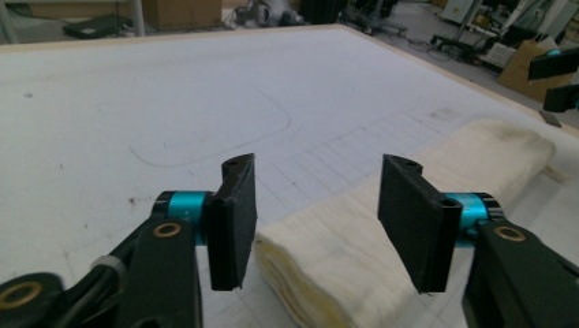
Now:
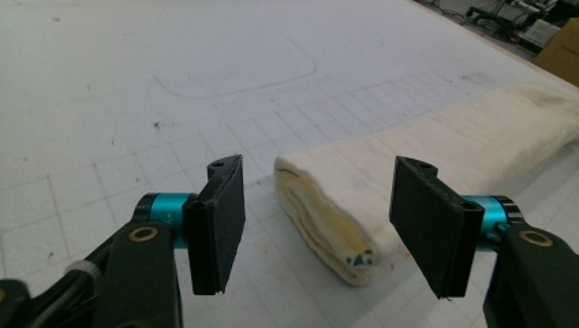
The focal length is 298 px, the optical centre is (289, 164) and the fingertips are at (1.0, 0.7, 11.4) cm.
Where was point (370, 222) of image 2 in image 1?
[349, 299]
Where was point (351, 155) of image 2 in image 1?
[328, 218]
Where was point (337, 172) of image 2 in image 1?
[315, 241]
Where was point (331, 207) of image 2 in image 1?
[309, 285]
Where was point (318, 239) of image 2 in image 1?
[301, 314]
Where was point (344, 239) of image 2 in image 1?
[325, 315]
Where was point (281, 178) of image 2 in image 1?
[261, 249]
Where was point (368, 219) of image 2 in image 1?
[346, 296]
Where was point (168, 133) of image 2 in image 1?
[144, 208]
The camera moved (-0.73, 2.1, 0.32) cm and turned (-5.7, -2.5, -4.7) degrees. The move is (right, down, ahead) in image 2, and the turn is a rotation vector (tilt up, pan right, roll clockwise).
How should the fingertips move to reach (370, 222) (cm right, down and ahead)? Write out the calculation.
Same point in image 1: (349, 299)
Lens distortion: small
With the camera's turn undone = (349, 299) rotated by (5.7, 2.5, 4.7) degrees = (350, 270)
Shift in y = 270 - 222 = 48 px
Pixels from centre = 270 - 164 = 106 px
Depth = (focal length * move down - pixels from centre * move ahead) / shift = (298 * 2.1 - 106 * 0.32) / 48 = (625.8 - 33.92) / 48 = 591.88 / 48 = 12.3 cm
Right of the camera = (x - centre x) * depth / focal length = (370 - 289) * 12.3 / 298 = 3.3 cm
Down from the camera = (y - centre y) * depth / focal length = (222 - 164) * 12.3 / 298 = 2.4 cm
Offset = (right, down, depth) - fingertips = (3.3, 2.4, 12.3) - (1.0, 0.7, 11.4) = (2.3, 1.7, 0.9) cm
Between the fingers? no
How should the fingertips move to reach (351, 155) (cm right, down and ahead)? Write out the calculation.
Same point in image 1: (328, 218)
Lens distortion: small
With the camera's turn undone = (328, 218) rotated by (5.7, 2.5, 4.7) degrees = (337, 192)
Shift in y = 192 - 155 = 37 px
Pixels from centre = 192 - 164 = 28 px
Depth = (focal length * move down - pixels from centre * move ahead) / shift = (298 * 2.1 - 28 * 0.32) / 37 = (625.8 - 8.96) / 37 = 616.84 / 37 = 16.7 cm
Right of the camera = (x - centre x) * depth / focal length = (351 - 289) * 16.7 / 298 = 3.5 cm
Down from the camera = (y - centre y) * depth / focal length = (155 - 164) * 16.7 / 298 = -0.5 cm
Offset = (right, down, depth) - fingertips = (3.5, -0.5, 16.7) - (1.0, 0.7, 11.4) = (2.5, -1.2, 5.3) cm
Between the fingers? no
